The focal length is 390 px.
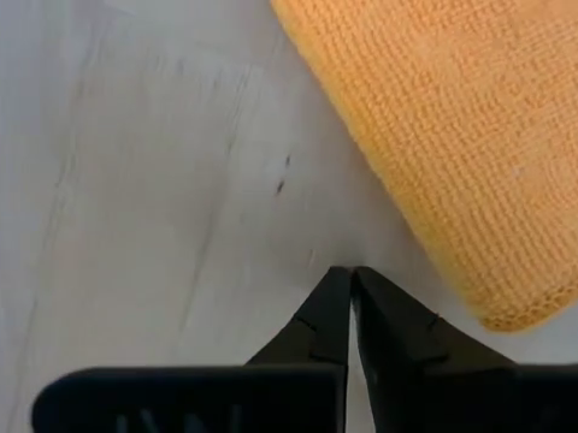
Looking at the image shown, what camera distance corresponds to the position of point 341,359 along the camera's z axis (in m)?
0.06

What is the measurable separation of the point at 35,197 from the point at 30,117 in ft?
0.07

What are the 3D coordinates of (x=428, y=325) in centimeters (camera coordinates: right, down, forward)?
(2.5, 2.0, 6.8)

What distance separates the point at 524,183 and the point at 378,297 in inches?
1.67

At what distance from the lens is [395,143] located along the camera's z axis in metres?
0.09

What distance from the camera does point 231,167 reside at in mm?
103

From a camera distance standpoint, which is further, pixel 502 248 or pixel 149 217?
pixel 149 217

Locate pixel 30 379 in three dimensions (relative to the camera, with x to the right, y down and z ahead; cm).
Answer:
(-8.2, 5.2, 12.8)

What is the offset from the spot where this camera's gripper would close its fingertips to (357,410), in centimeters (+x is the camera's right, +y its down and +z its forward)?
(0.4, 3.8, 0.7)

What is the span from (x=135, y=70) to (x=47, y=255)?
2.35 inches

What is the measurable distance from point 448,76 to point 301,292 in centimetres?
6.6

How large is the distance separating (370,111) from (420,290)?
5.0 cm

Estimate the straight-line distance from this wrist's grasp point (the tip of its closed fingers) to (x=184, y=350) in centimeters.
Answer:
5.3

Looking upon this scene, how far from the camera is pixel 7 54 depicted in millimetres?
104

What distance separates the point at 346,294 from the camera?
0.277ft

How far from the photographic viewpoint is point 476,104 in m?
0.09

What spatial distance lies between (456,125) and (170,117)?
0.07m

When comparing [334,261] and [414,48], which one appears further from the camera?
[334,261]

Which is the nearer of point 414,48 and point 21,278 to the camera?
point 414,48

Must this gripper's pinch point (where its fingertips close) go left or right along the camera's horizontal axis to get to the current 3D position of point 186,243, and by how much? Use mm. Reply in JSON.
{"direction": "left", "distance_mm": 45}

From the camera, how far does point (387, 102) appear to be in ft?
0.28

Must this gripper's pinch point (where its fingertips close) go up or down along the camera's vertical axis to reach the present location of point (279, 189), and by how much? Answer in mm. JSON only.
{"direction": "up", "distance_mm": 27}

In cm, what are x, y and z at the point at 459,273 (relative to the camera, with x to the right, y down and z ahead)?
(4.0, 1.3, 8.8)

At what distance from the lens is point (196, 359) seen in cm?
11.8

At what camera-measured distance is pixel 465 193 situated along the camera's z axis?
0.09 m
